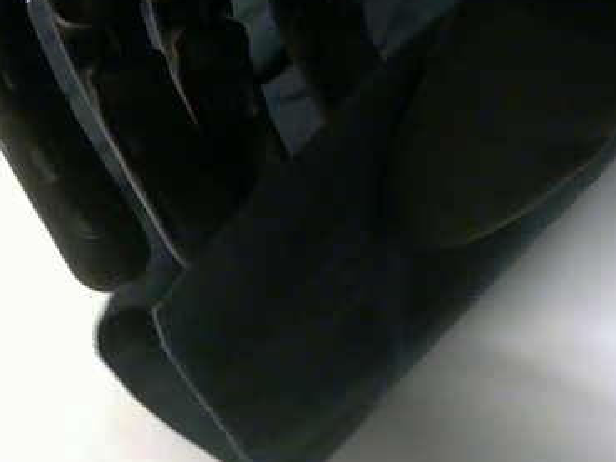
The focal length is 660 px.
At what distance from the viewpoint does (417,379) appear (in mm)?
251

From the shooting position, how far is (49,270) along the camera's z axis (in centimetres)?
38.6

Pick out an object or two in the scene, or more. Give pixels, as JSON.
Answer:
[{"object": "hem", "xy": [280, 355]}]

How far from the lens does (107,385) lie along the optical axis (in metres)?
0.317

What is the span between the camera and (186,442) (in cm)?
28.2
